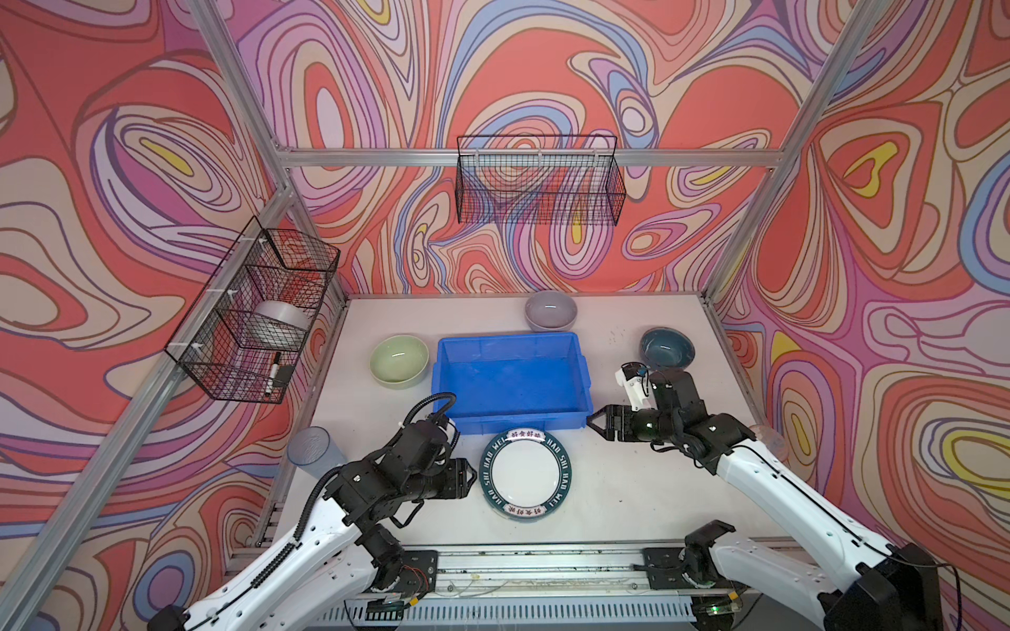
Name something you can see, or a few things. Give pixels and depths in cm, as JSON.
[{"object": "green bowl", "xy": [396, 361], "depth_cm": 105.3}, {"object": "dark blue bowl", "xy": [659, 345], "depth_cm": 107.5}, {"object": "grey purple bowl", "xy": [552, 311], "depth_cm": 115.8}]
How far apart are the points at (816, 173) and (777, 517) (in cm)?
77.3
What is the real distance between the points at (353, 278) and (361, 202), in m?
0.28
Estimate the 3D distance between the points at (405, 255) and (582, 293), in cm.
57.8
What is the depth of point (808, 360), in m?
0.86
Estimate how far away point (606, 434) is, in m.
0.71
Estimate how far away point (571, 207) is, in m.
1.06
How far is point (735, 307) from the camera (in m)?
1.16
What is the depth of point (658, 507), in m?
0.83
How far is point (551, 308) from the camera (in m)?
1.16
